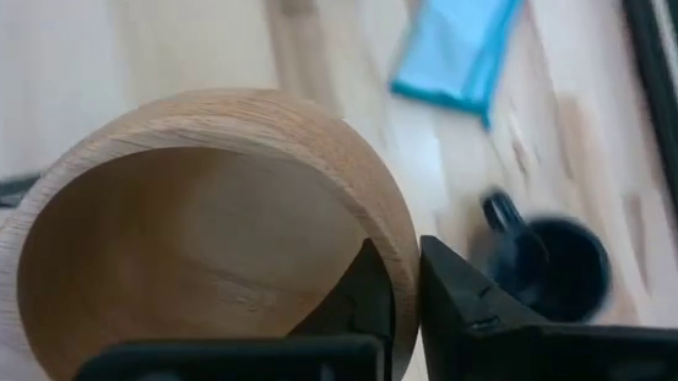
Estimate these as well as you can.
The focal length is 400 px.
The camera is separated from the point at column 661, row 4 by 0.40 m.
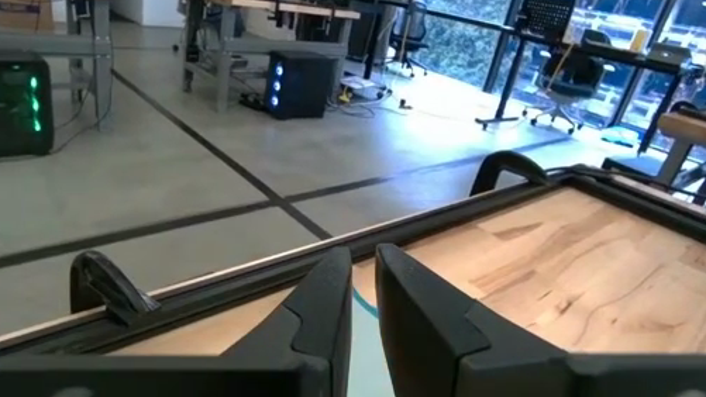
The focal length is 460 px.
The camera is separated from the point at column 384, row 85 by 4.92 m.
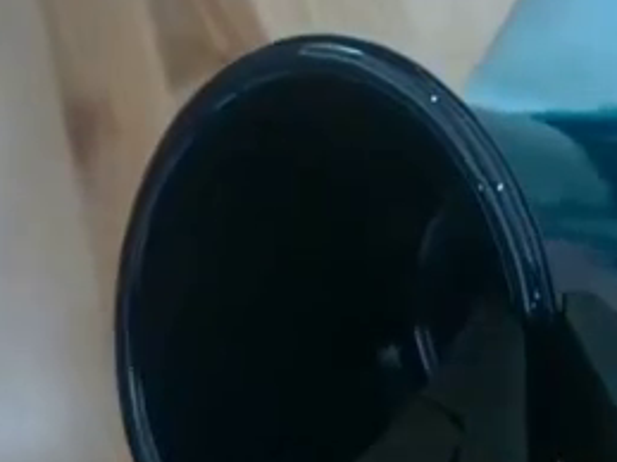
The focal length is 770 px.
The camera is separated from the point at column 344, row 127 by 0.15 m.
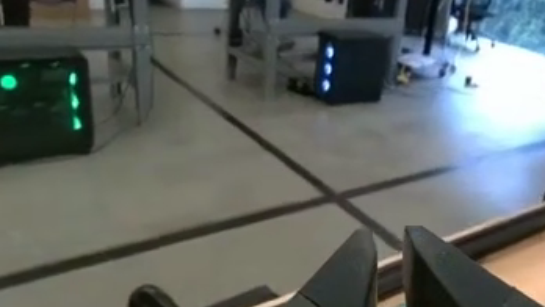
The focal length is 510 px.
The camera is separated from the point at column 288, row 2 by 3.57 m.
